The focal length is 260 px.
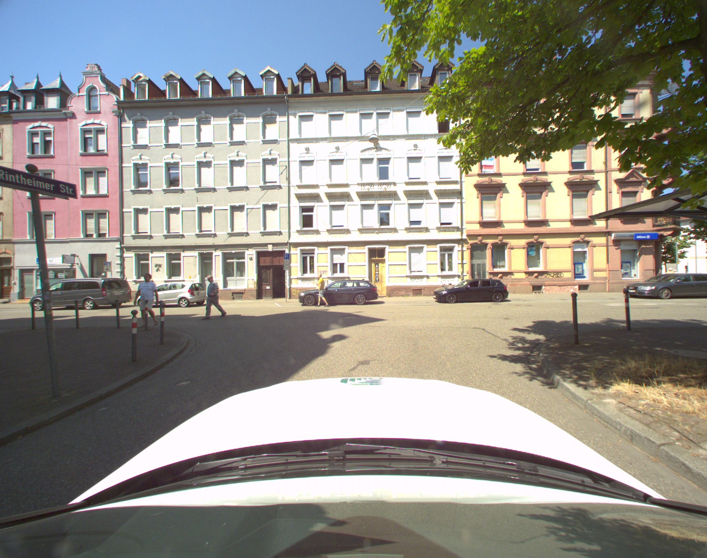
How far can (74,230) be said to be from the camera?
2111 cm

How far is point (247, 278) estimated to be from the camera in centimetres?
2067

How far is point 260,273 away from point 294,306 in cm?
667

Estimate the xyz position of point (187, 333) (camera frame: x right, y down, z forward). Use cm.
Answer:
(-542, 176, 840)

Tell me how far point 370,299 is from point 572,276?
15868mm

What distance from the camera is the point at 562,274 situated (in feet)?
64.9

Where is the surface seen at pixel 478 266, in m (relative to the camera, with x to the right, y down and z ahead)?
(9.20, -0.83, 20.29)

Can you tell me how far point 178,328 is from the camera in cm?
925

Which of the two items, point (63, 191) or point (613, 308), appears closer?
point (63, 191)

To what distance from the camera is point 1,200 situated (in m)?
21.5

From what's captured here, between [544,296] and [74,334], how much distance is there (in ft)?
74.7

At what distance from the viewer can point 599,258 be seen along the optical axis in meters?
19.7

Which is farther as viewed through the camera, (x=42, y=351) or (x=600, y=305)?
(x=600, y=305)

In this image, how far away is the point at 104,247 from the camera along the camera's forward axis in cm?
2106

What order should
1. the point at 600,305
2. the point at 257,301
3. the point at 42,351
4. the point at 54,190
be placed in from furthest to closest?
1. the point at 257,301
2. the point at 600,305
3. the point at 42,351
4. the point at 54,190

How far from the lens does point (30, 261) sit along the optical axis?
2139 centimetres

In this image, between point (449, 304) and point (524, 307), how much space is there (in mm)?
3868

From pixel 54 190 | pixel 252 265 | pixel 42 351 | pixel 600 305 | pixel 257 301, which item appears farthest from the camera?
pixel 252 265

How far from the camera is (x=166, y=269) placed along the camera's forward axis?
21005 mm

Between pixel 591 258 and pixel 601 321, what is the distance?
15.4m

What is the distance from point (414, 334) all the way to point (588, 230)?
20544 millimetres

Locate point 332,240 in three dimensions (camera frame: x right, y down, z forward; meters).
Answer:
(-1.96, -2.78, 20.31)

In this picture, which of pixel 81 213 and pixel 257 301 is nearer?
pixel 257 301
